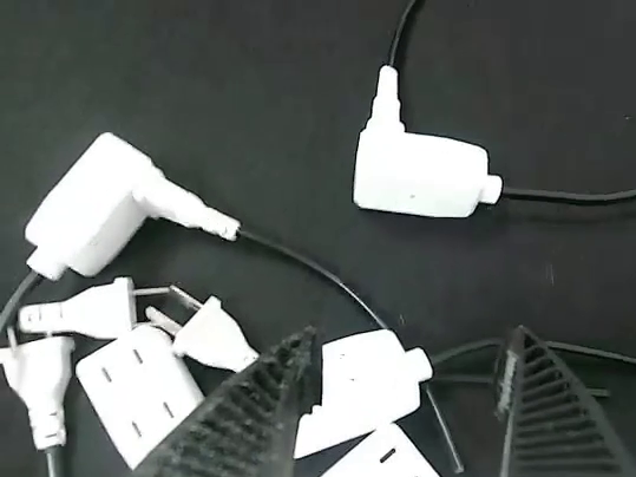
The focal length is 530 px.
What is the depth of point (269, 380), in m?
0.112
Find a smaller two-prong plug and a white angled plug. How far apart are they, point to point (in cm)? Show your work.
Smaller two-prong plug: at (214, 334), depth ~ 20.2 cm
White angled plug: at (419, 177), depth ~ 20.3 cm
Difference across the image ~ 9.8 cm
Depth difference = 20.3 - 20.2 = 0.1 cm
Total distance = sqrt(difference across the image**2 + depth difference**2) = sqrt(9.8**2 + 0.1**2) = 9.8 cm
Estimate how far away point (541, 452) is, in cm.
9.5
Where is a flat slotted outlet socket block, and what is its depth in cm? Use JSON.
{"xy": [136, 391], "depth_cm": 19.0}
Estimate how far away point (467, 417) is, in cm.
20.2
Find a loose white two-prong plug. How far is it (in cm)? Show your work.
Position in the image: (83, 312)
Edge pixels: (84, 290), (99, 338)
Size in the image = sqrt((99 - 84)**2 + (338 - 290)**2) = 50 px
True size ~ 1.9 cm
Depth = focal length * true size / size in the image = 530 * 1.9 / 50 = 20.1 cm
